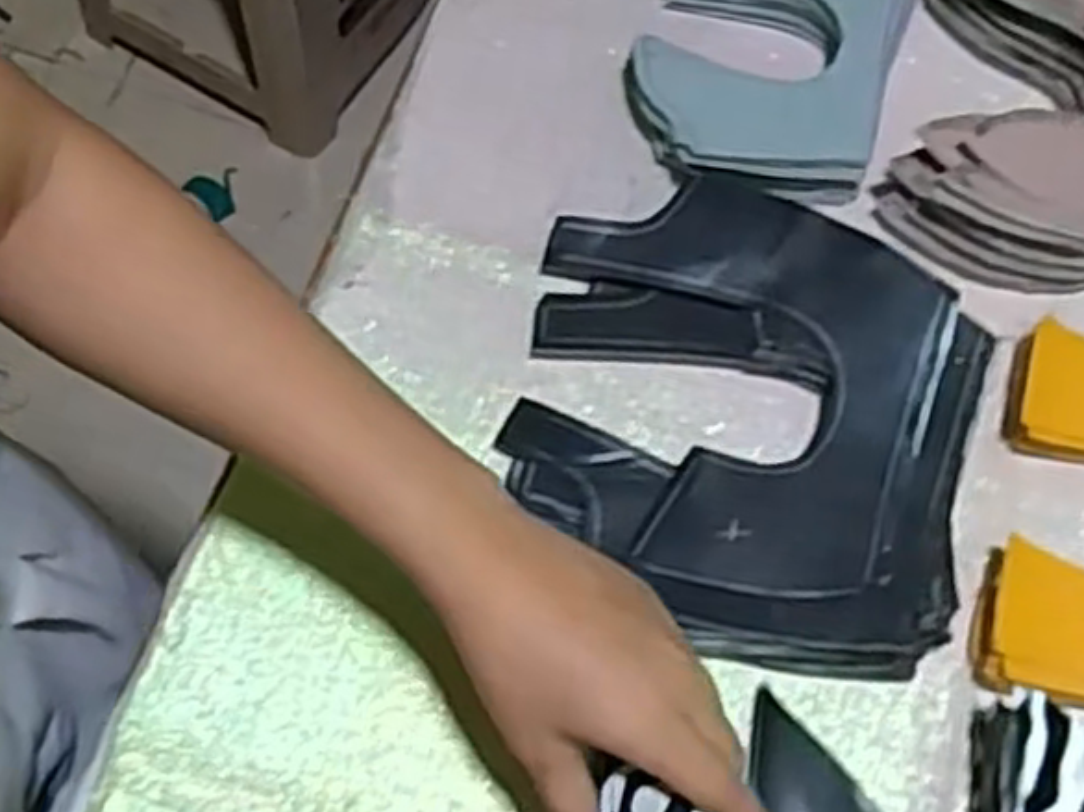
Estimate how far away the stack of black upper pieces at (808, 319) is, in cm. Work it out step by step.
Edges: (743, 182), (746, 664)
Actual span ≈ 20.9 cm
Span in pixels = √((746 − 743)² + (664 − 182)²) = 482 px
Focal length ≈ 1260 px
Depth = focal length × actual span / span in pixels = 1260 × 20.9 / 482 = 54.6 cm
